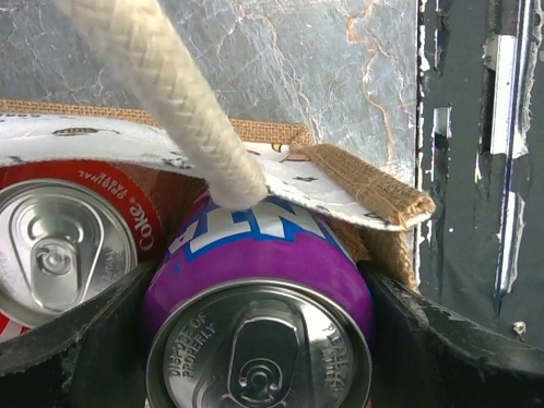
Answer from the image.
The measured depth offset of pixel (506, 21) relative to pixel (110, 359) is 16 centimetres.
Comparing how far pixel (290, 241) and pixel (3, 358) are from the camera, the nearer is pixel (3, 358).
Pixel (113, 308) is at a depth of 10 centimetres.
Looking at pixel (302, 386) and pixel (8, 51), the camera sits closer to pixel (302, 386).
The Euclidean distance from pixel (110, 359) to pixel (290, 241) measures 5 centimetres.
